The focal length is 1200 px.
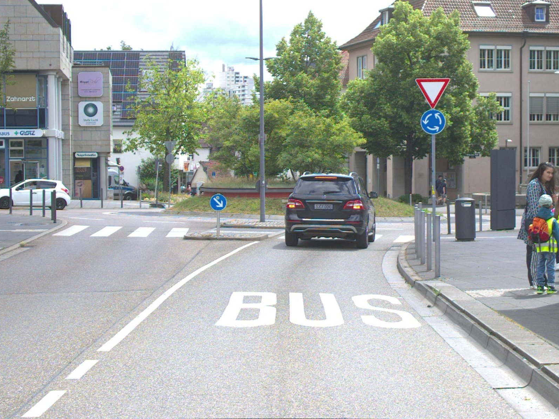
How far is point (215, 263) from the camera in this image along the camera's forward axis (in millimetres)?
22567

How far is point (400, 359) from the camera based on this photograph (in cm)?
1073

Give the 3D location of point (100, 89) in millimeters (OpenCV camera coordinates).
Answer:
(-11496, -7640, 76607)

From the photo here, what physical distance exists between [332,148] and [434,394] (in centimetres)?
4044

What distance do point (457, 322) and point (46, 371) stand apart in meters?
5.52

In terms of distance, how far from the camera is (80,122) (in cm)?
7374

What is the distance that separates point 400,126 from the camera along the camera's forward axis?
7216 centimetres

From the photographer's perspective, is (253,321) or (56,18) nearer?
(253,321)

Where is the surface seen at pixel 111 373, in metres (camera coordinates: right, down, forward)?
(-1.35, 1.32, 9.68)

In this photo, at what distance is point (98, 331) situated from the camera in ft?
40.4

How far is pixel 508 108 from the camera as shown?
2973 inches

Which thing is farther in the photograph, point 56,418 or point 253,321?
point 253,321

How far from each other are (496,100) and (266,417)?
68.9m

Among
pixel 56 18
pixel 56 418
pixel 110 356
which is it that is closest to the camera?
pixel 56 418

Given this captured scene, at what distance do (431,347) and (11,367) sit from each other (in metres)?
4.01

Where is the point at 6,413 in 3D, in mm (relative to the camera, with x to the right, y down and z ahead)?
(-1850, 1375, 8102)

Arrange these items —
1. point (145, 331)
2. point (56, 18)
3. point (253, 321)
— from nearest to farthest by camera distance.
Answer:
1. point (145, 331)
2. point (253, 321)
3. point (56, 18)

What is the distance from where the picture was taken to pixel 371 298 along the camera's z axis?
1641 centimetres

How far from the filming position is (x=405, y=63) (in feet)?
238

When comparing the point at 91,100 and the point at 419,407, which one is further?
the point at 91,100

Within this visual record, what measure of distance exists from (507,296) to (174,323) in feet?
13.9

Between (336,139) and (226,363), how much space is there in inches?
1548

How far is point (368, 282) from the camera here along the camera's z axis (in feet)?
61.7
